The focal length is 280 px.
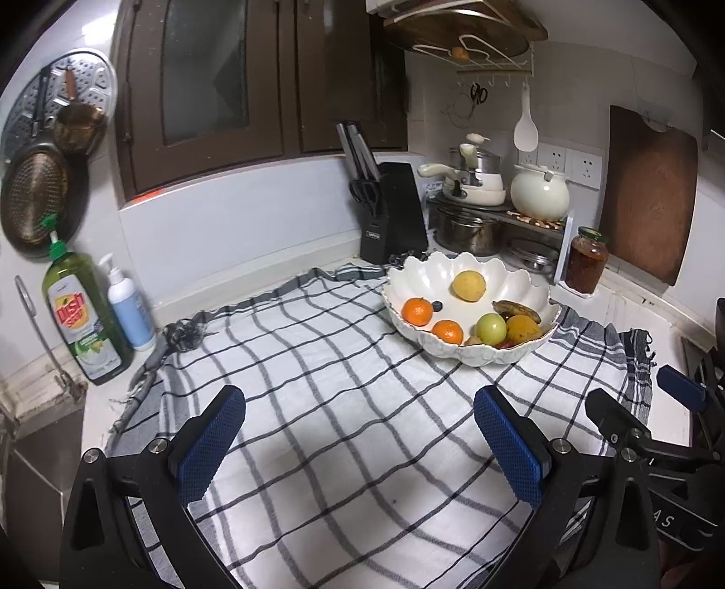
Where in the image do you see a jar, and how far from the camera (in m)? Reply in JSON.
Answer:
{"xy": [587, 260], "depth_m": 0.464}

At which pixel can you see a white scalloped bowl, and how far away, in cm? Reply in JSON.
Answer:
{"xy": [457, 272], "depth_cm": 51.3}

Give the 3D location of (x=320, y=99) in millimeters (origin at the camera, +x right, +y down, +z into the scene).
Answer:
(-94, -499, 530)

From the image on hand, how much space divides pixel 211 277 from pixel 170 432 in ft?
1.098

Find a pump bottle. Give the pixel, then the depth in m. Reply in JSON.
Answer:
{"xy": [129, 303], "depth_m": 0.352}

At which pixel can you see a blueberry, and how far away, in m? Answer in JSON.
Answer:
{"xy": [437, 306], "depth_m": 0.454}

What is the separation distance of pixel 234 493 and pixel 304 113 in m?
0.713

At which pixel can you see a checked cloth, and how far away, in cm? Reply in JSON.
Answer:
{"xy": [344, 426], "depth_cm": 29.1}

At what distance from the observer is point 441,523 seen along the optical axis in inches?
7.40

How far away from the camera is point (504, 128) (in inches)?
23.96

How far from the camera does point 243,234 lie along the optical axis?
1.700 feet

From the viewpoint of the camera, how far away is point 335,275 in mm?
578

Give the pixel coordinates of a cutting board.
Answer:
(650,199)

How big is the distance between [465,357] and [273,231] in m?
0.450

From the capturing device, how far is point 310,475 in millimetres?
239

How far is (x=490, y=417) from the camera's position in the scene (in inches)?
3.59

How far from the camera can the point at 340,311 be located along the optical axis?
0.486m

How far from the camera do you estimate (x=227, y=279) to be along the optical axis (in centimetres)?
52.4

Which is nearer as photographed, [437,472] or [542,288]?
[437,472]

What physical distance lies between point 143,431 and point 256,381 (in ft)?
0.608

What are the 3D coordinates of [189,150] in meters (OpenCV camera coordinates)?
(-0.344, -0.318, 0.421)

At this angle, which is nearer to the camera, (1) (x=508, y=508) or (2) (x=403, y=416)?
(1) (x=508, y=508)

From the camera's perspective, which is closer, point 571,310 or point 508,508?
point 508,508
